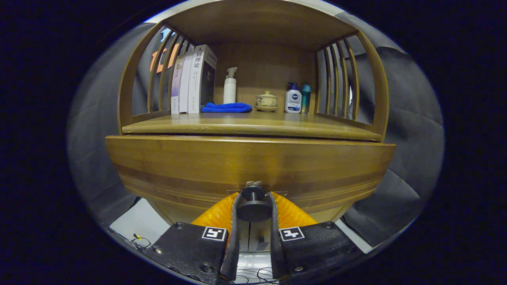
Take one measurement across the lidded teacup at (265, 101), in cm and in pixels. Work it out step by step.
Physical size ≈ 6.9 cm
Edge pixels: (256, 101), (277, 101)
Size in pixels = 277 - 256 = 21 px
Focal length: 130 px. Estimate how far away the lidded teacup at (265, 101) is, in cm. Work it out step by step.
Depth = focal length * physical size / size in pixels = 130 * 6.9 / 21 = 42.7 cm
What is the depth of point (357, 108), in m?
0.239
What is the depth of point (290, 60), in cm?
40.4
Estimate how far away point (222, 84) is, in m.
0.437
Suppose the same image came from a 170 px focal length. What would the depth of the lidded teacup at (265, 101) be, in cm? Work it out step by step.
Depth = focal length * physical size / size in pixels = 170 * 6.9 / 21 = 55.9 cm
